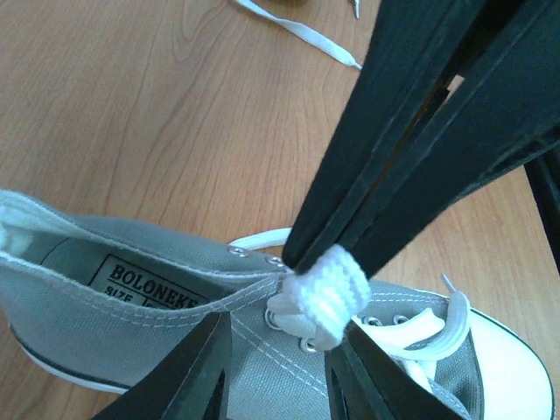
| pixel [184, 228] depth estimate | 189 millimeters |
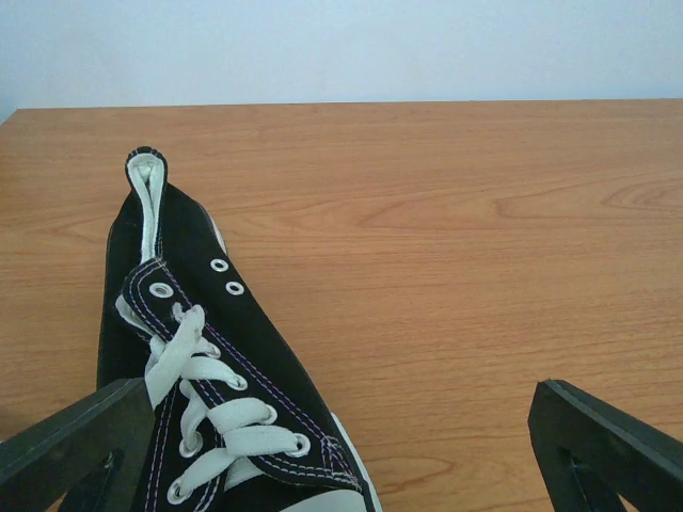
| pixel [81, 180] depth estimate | 326 millimeters |
